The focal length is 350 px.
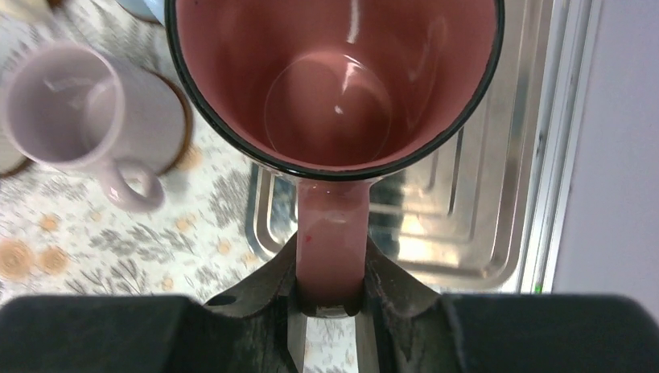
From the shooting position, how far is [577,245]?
1.066 feet

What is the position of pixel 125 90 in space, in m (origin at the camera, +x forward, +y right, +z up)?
(0.247, -0.145, 0.068)

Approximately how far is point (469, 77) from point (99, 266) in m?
0.386

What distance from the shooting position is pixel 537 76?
32.7 centimetres

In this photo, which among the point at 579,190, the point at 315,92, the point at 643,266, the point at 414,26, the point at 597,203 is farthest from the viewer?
the point at 579,190

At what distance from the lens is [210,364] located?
0.046 meters

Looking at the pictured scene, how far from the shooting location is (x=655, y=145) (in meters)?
0.265

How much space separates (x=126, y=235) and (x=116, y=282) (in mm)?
50

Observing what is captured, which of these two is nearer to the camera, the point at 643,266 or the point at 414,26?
the point at 414,26

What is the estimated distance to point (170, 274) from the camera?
1.135ft

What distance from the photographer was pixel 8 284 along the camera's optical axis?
35.3 cm

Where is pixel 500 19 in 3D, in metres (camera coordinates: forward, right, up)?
(0.092, 0.046, 0.044)

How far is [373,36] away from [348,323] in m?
0.279

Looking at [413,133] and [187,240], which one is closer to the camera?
[413,133]

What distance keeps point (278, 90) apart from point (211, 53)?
0.145ft

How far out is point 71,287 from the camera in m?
0.350

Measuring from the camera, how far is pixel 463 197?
0.332 metres

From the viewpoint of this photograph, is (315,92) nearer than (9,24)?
Yes

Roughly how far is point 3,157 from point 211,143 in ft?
0.671

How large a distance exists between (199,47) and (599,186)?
353 mm

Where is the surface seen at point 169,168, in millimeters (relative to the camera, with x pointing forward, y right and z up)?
(344, -158, 18)

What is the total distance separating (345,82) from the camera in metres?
0.147

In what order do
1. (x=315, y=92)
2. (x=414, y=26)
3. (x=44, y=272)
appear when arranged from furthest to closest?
(x=44, y=272) > (x=315, y=92) > (x=414, y=26)
